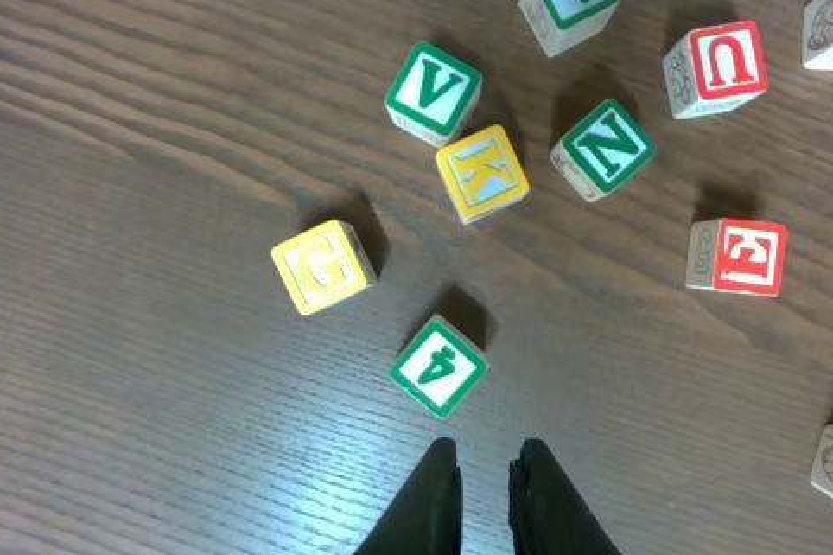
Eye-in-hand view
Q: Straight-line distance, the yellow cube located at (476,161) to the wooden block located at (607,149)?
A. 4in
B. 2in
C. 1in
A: B. 2in
